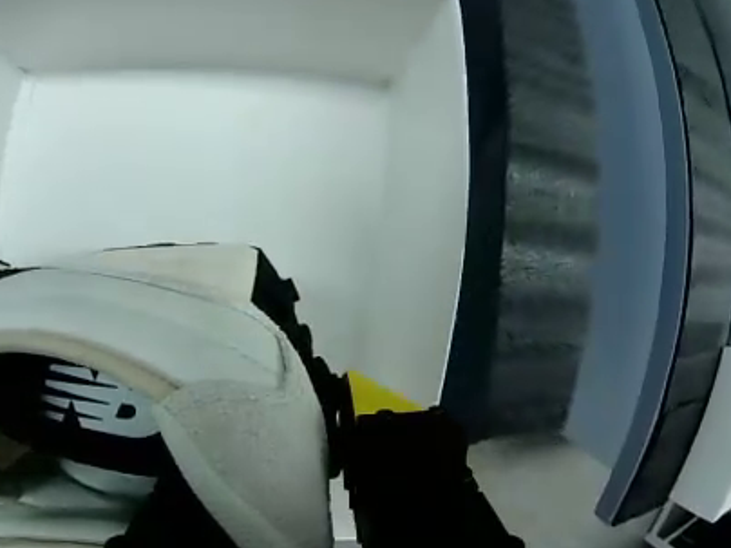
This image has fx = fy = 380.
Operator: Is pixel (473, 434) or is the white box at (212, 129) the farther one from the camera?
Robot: Pixel (473, 434).
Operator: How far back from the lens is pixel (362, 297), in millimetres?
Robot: Approximately 307 millimetres.
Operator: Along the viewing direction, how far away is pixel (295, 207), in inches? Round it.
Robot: Approximately 11 inches.
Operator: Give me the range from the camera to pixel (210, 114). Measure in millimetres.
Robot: Approximately 272 millimetres.
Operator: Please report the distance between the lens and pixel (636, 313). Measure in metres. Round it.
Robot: Approximately 0.52 metres.
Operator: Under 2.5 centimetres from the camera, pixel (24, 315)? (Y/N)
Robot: N.
